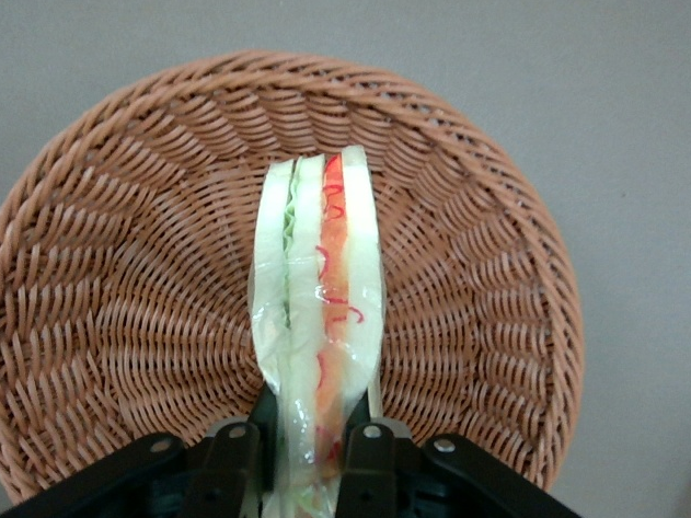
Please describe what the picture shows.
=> The picture shows a wrapped sandwich positioned between the black jaws of a gripper, above a round brown wicker basket on a plain grey surface.
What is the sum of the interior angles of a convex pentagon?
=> The interior angles of a convex pentagon sum to 540 degrees.
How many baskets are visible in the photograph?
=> There is one basket visible in the photograph.
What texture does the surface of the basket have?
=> A woven, wicker-like texture
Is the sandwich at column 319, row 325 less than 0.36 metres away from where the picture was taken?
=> Yes
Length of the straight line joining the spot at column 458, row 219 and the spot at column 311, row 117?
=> 0.091 metres
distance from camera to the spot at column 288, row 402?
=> 0.135 metres
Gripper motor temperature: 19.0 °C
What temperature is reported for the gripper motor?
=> 19.0 °C
